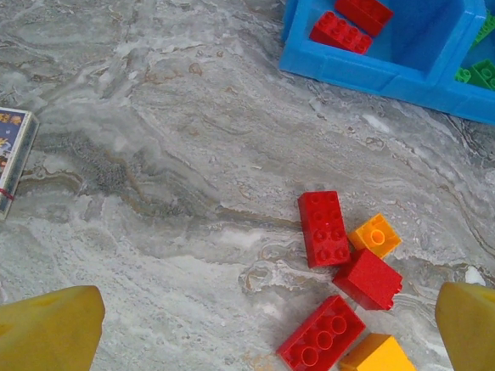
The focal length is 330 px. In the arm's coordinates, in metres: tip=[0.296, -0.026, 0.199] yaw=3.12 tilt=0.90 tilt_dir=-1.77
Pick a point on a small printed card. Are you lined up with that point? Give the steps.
Small printed card: pixel (6, 157)
Going straight down, the gripper lands at: (218, 320)
Error right in the image ≈ -0.170 m
Error up in the image ≈ 0.113 m
Image right, in the arm's axes = (cos(yaw), sin(yaw)) = (cos(3.12), sin(3.12)) = (-1.000, 0.022)
Image up, in the arm's axes = (-sin(yaw), cos(yaw)) = (-0.022, -1.000)
Move = error right × image right + error up × image up = -0.170 × (-1.000, 0.022) + 0.113 × (-0.022, -1.000) = (0.168, -0.117) m
New position = tip + move = (0.296, -0.026) + (0.168, -0.117) = (0.464, -0.143) m
Length of the move = √(0.168² + (-0.117)²) = 0.205 m
Lined up (within 0.02 m)? 0.205 ≥ 0.02, so no
